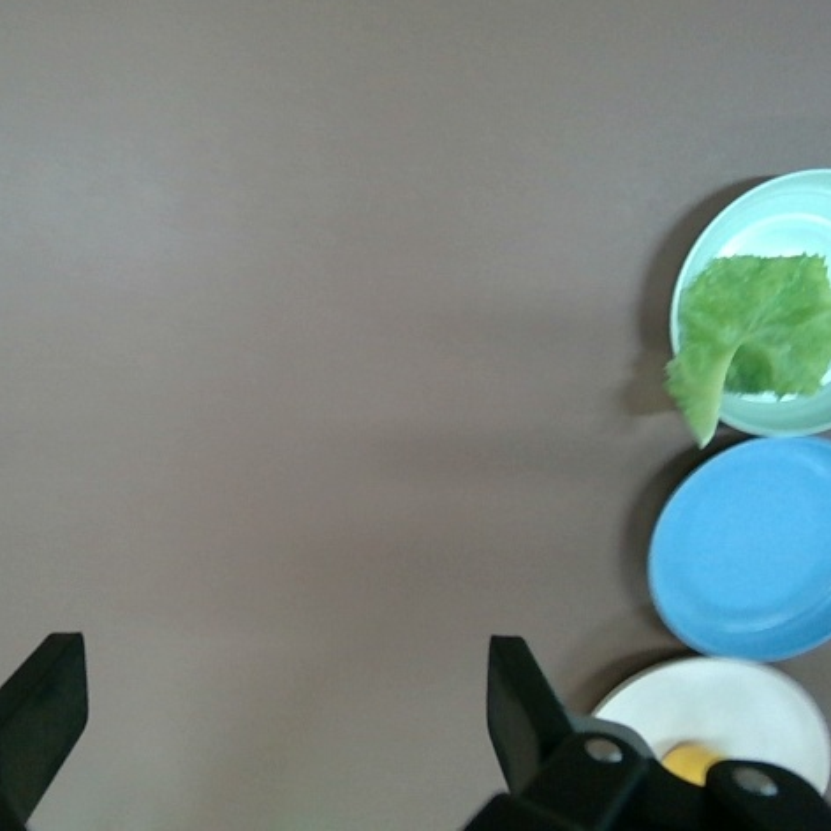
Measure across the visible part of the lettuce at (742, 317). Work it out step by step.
Physical size ≈ 11.8 cm
Edges: (714, 259), (780, 395)
Apparent size = sqrt((780 - 714)^2 + (395 - 259)^2) = 151 px
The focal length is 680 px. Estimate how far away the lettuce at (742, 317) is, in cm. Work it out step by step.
Depth = focal length * physical size / apparent size = 680 * 11.8 / 151 = 53.1 cm
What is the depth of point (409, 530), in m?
0.576
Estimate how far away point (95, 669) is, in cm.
60.7
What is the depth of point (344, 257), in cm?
52.4
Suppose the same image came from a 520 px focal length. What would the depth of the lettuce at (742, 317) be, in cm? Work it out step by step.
Depth = focal length * physical size / apparent size = 520 * 11.8 / 151 = 40.6 cm
